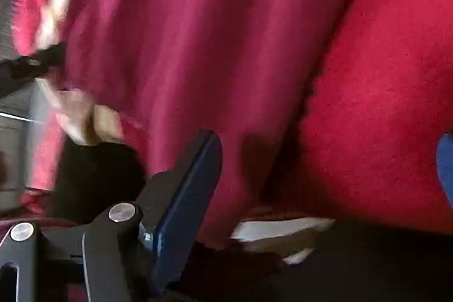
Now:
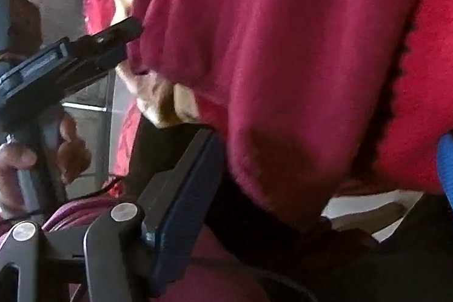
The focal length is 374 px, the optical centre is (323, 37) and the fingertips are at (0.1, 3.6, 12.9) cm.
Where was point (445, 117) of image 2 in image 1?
[344, 154]
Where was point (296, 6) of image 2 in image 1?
[213, 44]
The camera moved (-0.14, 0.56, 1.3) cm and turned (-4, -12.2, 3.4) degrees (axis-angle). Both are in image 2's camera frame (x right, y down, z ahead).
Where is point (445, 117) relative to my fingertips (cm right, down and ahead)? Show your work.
Same point in image 1: (344, 154)
Lens distortion: too large to triangulate
Depth by eye ≈ 11.9 cm
Right of the camera ≈ 4.1 cm
Down from the camera ≈ 2.7 cm
From the fingertips = (right, down, depth) - fingertips = (4.1, 2.7, 11.9) - (0.1, 3.6, 12.9) = (4.0, -0.9, -1.0) cm
Between the fingers? maybe
